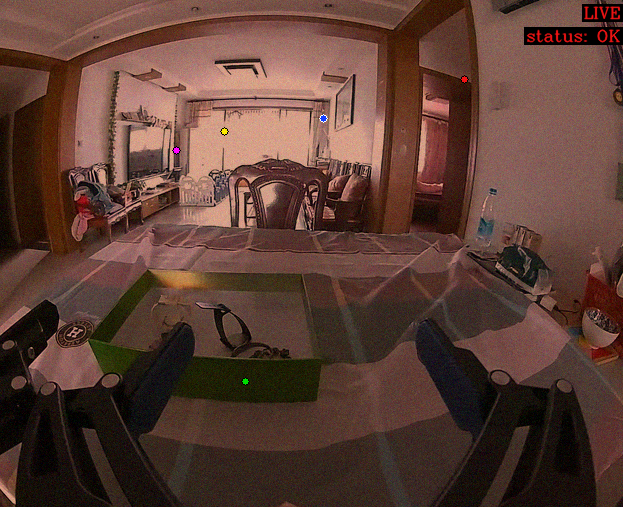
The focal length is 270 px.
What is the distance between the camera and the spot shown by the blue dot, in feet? The spot shown by the blue dot lies at roughly 16.1 feet from the camera.
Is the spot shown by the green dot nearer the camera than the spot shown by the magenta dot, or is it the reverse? Looking at the spot shown by the green dot and the spot shown by the magenta dot, the camera sits closer to the spot shown by the green dot.
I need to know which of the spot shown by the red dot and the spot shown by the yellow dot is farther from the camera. Of the spot shown by the red dot and the spot shown by the yellow dot, the more remote from the camera is the spot shown by the yellow dot.
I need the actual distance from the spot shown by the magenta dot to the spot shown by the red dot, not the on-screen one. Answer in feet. The 3D distance between the spot shown by the magenta dot and the spot shown by the red dot comes to 17.7 feet.
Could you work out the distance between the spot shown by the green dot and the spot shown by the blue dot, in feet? Straight-line distance, the spot shown by the green dot to the spot shown by the blue dot: 18.0 feet.
